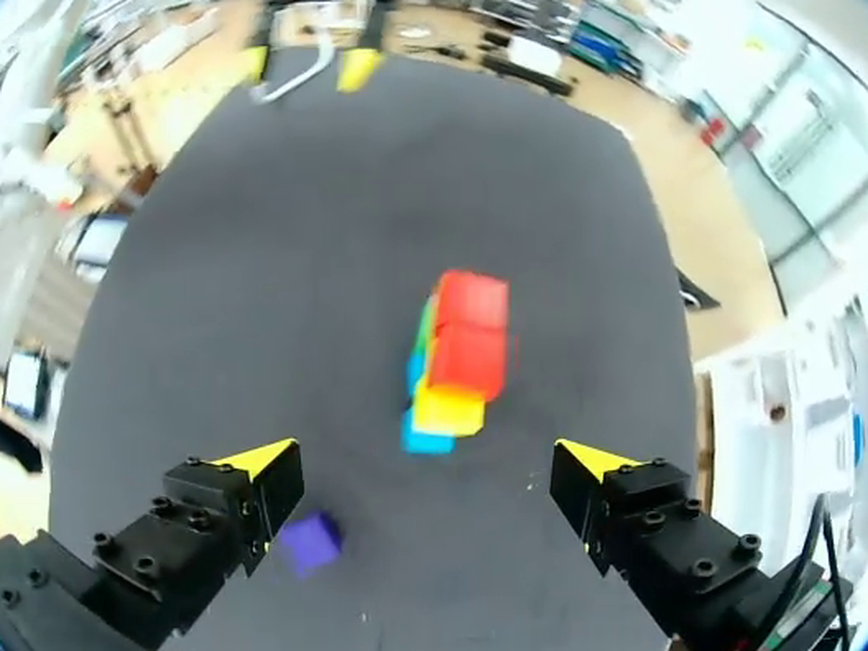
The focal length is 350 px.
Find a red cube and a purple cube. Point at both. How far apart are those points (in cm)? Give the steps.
Red cube: pixel (467, 360), depth ≈ 15.3 cm
Purple cube: pixel (314, 540), depth ≈ 17.8 cm
Gap in the image plane ≈ 15.1 cm
Depth gap = 17.8 − 15.3 = 2.5 cm
Distance = √(gap in the image plane² + depth gap²) = √(15.1² + 2.5²) = 15.3 cm
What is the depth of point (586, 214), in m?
0.386
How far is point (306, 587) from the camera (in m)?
0.184
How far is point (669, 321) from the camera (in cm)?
35.5
